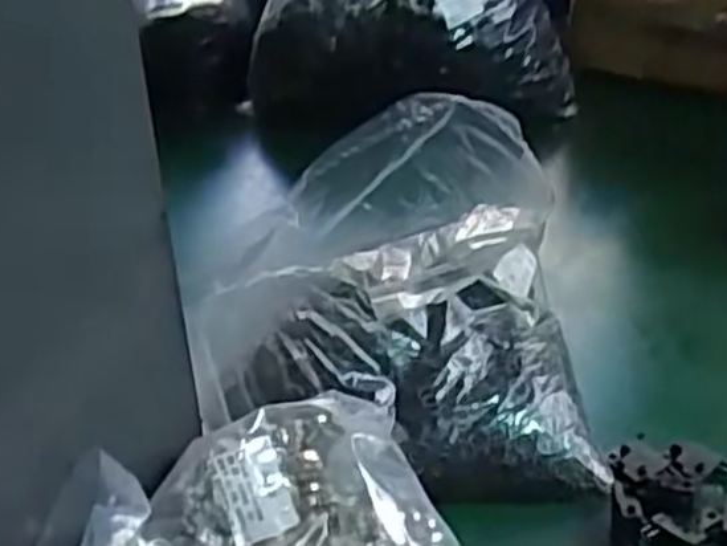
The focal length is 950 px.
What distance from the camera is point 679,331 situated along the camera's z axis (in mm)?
590

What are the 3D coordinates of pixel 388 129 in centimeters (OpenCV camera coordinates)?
(1.2, -6.7, 44.3)

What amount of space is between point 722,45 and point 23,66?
680mm

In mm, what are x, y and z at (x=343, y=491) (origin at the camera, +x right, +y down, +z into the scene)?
(-9, 100, 436)

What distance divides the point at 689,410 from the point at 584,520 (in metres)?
0.108

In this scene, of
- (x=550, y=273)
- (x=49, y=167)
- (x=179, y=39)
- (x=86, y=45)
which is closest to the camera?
(x=86, y=45)

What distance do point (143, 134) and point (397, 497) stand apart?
0.643 ft

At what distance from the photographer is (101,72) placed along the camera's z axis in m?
0.375

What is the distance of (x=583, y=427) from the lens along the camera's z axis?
489mm

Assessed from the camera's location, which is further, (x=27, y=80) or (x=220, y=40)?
(x=220, y=40)

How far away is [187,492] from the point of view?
1.403 feet

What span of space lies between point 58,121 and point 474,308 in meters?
0.234

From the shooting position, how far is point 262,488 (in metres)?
0.411

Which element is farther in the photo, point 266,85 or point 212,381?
point 266,85

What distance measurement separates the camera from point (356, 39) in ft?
2.661

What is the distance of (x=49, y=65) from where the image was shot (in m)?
0.379

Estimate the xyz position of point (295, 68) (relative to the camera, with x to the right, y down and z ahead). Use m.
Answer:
(-0.060, -0.183, 0.850)

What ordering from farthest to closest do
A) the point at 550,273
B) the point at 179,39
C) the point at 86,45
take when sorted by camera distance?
the point at 179,39 > the point at 550,273 > the point at 86,45

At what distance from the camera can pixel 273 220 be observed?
0.459m

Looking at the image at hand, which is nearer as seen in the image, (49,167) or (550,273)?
(49,167)

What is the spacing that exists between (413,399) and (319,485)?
71 millimetres

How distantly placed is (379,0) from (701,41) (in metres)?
0.304

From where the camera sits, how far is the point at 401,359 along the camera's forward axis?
19.28 inches
